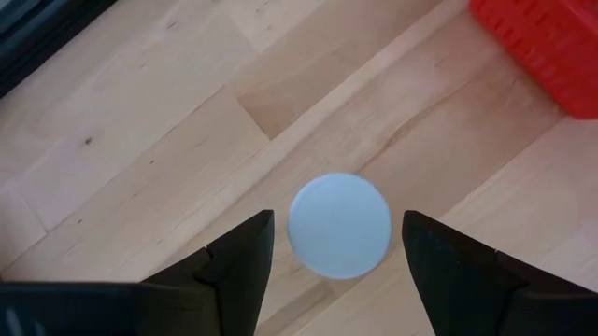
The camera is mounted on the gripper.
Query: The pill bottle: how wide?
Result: 3 centimeters.
